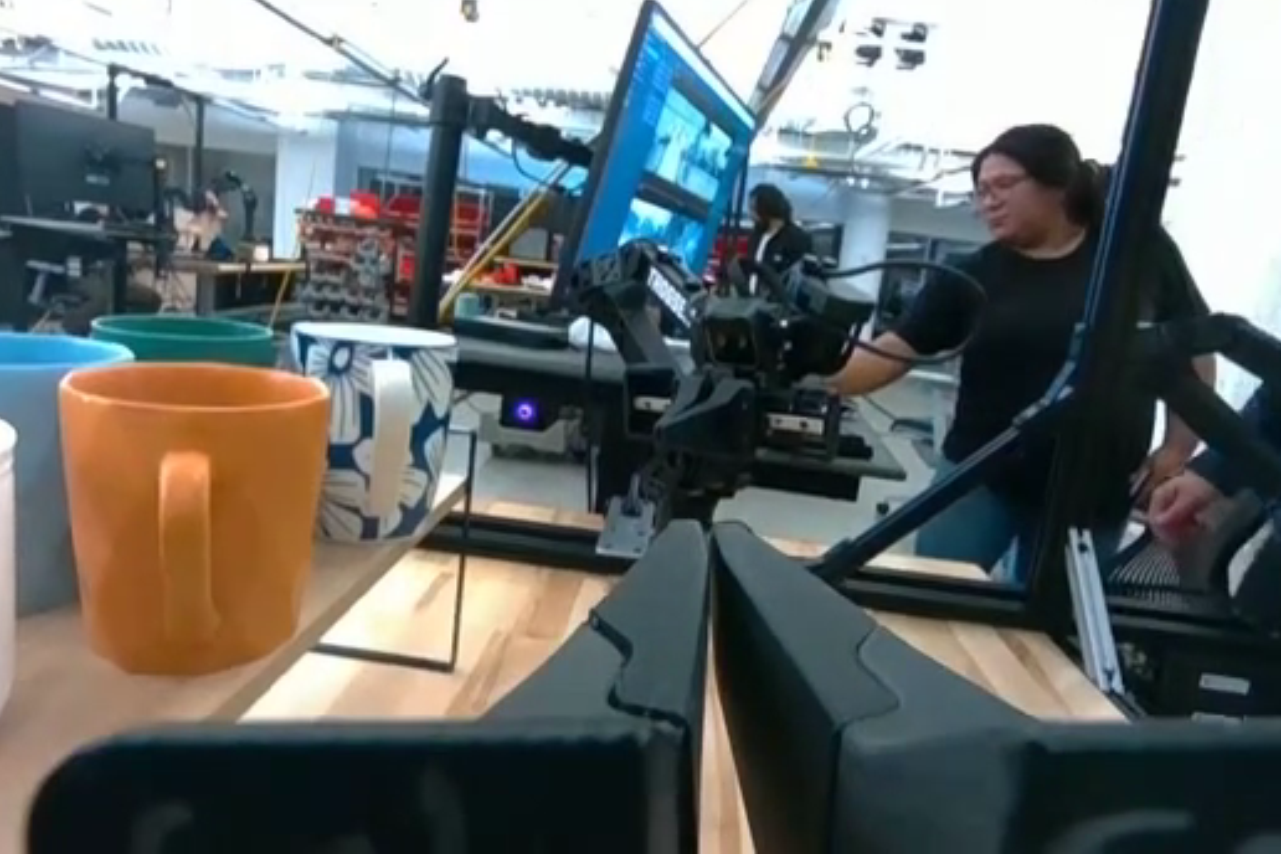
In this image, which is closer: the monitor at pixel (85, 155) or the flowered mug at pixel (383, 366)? flowered mug
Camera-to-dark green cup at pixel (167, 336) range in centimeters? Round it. 37
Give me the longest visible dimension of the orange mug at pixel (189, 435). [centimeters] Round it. 12
